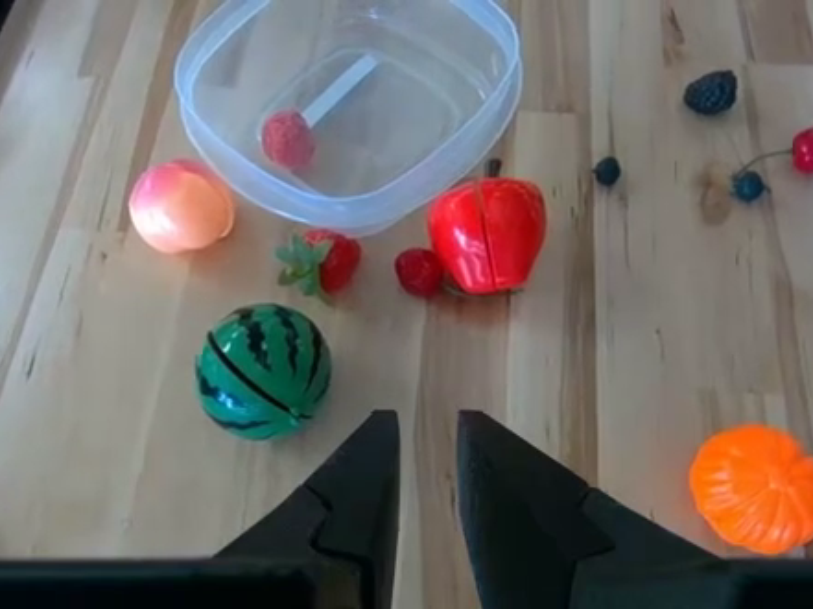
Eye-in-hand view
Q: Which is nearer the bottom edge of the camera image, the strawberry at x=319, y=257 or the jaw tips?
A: the jaw tips
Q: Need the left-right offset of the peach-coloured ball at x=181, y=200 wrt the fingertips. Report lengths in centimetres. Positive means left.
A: 11.6
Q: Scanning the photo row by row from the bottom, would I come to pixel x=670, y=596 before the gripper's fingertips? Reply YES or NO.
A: YES
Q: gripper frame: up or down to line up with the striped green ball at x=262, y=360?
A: down
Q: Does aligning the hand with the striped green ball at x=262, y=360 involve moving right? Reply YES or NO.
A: NO
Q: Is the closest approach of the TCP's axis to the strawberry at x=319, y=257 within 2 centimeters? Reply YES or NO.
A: NO
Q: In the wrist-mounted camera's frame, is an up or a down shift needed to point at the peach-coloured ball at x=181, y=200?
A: up
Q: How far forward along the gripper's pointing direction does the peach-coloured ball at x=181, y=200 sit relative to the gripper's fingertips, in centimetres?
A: 21.6
